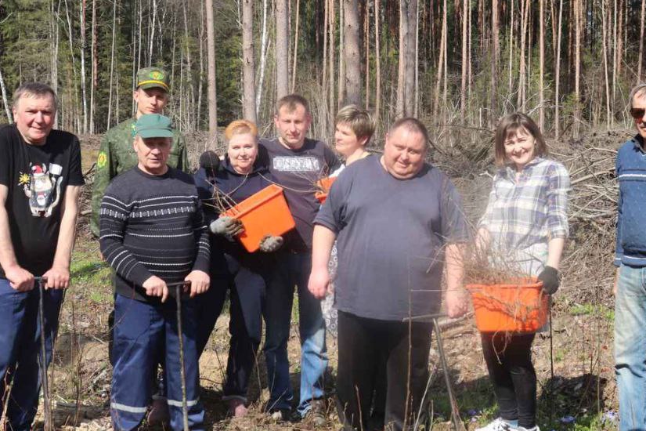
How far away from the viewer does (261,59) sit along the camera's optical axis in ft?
88.8

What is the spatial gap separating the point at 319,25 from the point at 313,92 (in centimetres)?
758

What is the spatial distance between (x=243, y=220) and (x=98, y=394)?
2.05 m

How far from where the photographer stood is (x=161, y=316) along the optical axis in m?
3.85

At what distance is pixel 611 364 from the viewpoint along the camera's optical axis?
513 centimetres

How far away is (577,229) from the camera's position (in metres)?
7.44

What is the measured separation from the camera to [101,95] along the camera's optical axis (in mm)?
35734

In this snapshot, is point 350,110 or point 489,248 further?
point 350,110

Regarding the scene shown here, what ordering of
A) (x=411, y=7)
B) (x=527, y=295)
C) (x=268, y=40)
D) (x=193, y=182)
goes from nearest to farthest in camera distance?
(x=527, y=295)
(x=193, y=182)
(x=411, y=7)
(x=268, y=40)

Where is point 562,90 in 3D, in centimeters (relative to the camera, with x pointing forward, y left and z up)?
(3192, -1068, 556)

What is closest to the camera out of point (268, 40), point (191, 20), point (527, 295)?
point (527, 295)

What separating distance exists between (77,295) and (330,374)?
408cm

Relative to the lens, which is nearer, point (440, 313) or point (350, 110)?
point (440, 313)

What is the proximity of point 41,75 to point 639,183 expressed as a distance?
34.1 metres

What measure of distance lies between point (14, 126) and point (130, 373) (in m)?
1.40

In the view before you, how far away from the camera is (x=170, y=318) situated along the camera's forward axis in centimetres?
389

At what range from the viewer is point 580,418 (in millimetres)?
4391

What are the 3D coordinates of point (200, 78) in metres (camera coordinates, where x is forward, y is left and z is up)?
(37.98, 6.40, 7.16)

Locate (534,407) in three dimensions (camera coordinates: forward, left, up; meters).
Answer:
(3.89, -1.16, -1.05)

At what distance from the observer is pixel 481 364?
5756mm

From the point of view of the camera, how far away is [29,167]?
3639mm

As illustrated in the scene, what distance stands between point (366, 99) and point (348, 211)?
25910mm
